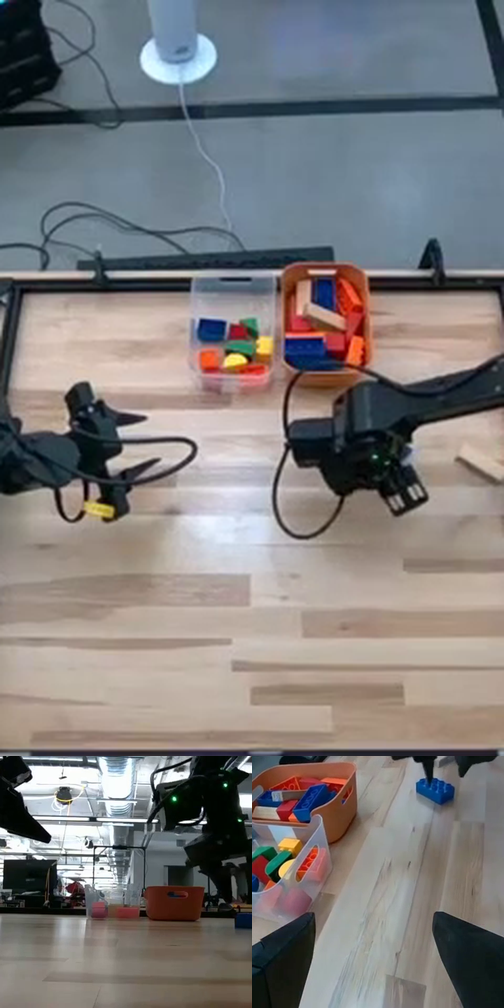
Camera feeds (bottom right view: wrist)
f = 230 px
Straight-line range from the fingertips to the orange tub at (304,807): 27 centimeters.
